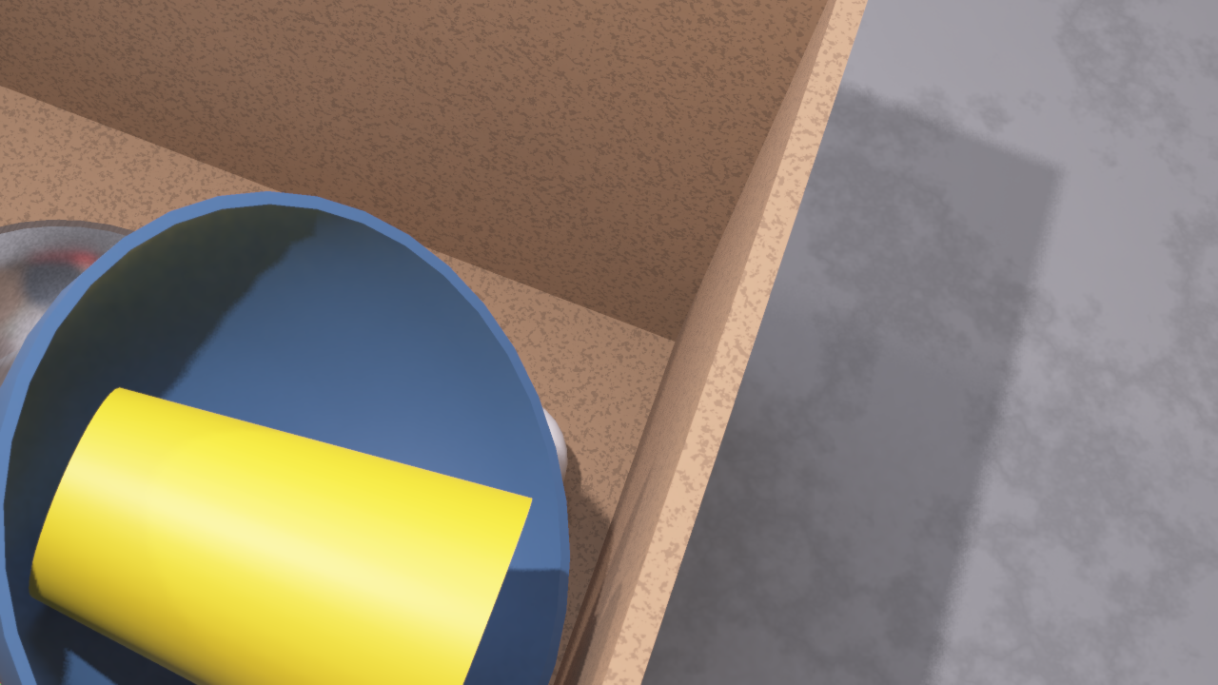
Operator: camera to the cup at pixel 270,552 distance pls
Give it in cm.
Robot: 47.5 centimeters
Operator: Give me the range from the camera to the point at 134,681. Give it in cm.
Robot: 52.8 centimeters
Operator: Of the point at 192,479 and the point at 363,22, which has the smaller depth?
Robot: The point at 192,479
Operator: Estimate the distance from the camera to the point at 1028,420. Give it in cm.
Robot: 75.9 centimeters
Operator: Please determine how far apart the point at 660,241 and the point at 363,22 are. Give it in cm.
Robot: 11.6 centimeters
